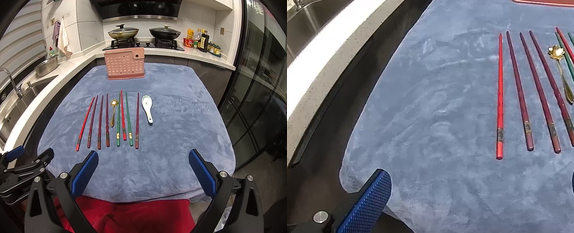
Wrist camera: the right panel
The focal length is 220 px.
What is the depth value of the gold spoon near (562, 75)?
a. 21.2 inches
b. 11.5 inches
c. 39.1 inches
b. 11.5 inches
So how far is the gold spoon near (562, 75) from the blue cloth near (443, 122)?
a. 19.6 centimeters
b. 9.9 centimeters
a. 19.6 centimeters
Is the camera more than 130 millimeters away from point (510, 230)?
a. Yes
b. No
a. Yes
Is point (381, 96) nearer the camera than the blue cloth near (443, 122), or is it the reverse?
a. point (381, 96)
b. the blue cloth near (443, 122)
b. the blue cloth near (443, 122)
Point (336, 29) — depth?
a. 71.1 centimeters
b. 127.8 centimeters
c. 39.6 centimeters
c. 39.6 centimeters
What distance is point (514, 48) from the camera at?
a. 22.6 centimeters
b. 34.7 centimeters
b. 34.7 centimeters
